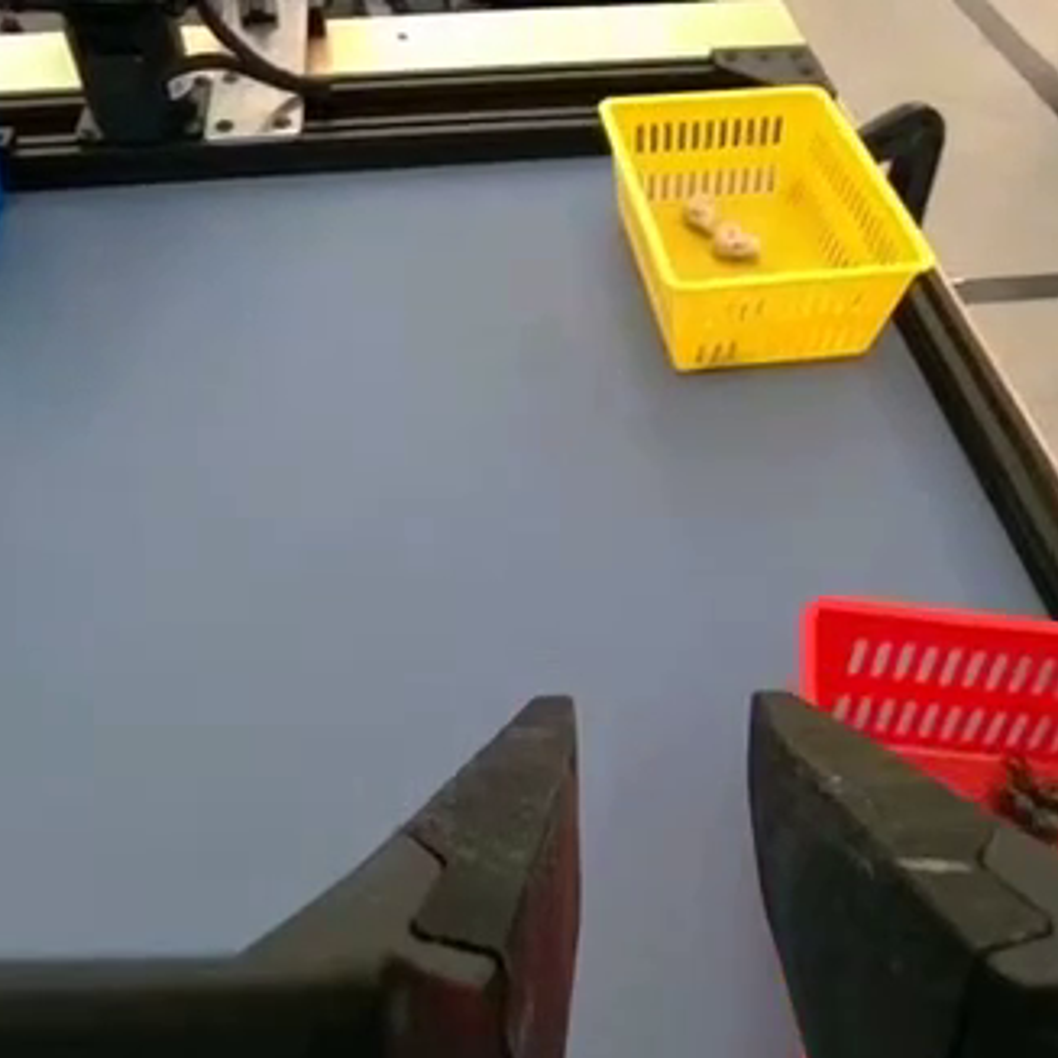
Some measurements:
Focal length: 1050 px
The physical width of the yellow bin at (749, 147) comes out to 12 cm.
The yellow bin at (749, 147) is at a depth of 53 cm.
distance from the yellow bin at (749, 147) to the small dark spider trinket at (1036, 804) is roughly 36 cm
